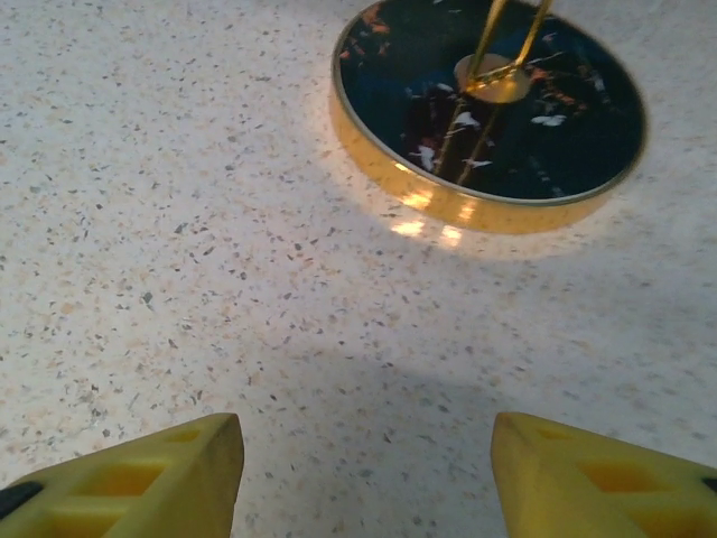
Weighing the point at x=578, y=300 against the point at x=440, y=430 for camera distance, the nearer is the point at x=440, y=430.
From the lens, the point at x=398, y=198 is about 192 mm away.
The distance of the point at x=679, y=335 from the point at x=440, y=430 is about 109 mm.
In the real scene, the point at x=398, y=198 and the point at x=652, y=79 are separated by 191 mm, point to point.
From where the picture was taken, the point at x=612, y=214 is about 203 mm away.
